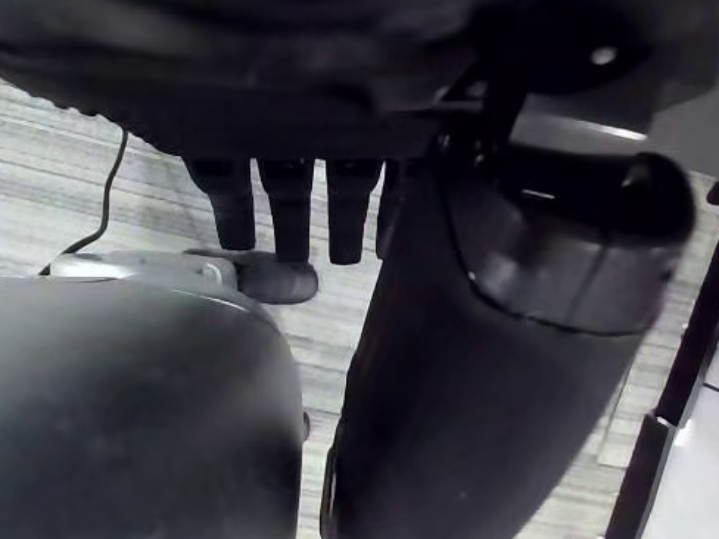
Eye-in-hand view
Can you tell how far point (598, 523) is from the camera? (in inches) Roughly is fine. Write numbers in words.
twenty-eight inches
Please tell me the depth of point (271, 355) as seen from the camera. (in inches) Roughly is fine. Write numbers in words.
three inches
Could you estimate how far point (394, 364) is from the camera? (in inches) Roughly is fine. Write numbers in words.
three inches
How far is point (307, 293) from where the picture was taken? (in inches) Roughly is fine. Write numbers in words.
twenty-four inches
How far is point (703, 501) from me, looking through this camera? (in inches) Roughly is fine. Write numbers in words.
twenty-five inches
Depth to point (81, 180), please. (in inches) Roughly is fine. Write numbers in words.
twenty-three inches
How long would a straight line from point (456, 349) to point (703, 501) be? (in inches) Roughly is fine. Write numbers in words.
thirty-two inches
